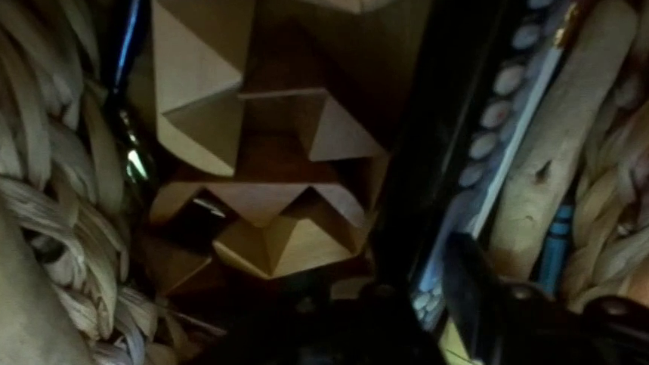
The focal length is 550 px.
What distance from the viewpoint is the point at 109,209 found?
0.176 metres

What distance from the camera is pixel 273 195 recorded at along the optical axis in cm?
18.1

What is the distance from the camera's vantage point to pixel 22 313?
133 millimetres

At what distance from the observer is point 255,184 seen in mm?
177

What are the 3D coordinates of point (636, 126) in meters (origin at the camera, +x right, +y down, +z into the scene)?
(0.096, -0.017, 0.173)

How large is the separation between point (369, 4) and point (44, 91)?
8.6 cm

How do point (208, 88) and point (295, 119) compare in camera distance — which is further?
point (295, 119)

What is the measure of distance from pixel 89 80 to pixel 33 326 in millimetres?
70

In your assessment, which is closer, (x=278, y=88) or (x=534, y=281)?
(x=278, y=88)

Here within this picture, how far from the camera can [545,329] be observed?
0.347 feet

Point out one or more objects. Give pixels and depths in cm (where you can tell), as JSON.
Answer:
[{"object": "brassy band", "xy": [513, 147]}, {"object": "remote", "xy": [446, 103], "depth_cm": 13.2}]

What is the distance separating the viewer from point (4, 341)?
0.411 feet

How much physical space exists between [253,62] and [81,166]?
0.058m

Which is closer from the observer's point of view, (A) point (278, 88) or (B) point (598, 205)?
(A) point (278, 88)

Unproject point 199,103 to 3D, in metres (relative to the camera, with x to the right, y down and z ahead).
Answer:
(-0.036, -0.022, 0.158)

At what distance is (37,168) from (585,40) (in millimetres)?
160

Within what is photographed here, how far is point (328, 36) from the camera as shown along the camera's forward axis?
0.559 ft

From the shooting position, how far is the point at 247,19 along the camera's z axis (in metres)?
0.151
